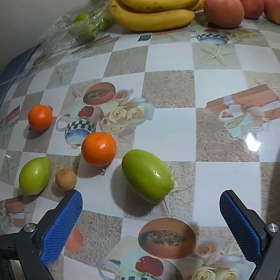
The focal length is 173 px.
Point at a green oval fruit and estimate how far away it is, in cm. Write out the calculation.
Location: (147, 176)
Opposite edges: (124, 154), (167, 194)
Apparent span = √((167 − 124)² + (194 − 154)²) = 59 px
Actual span ≈ 5.0 cm
Distance = focal length × actual span / apparent span = 173 × 5.0 / 59 = 14.7 cm
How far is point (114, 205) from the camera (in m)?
0.163
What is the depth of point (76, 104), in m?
0.234
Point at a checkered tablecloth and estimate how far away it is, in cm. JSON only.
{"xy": [170, 88], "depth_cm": 20.2}
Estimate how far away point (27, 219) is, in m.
0.178
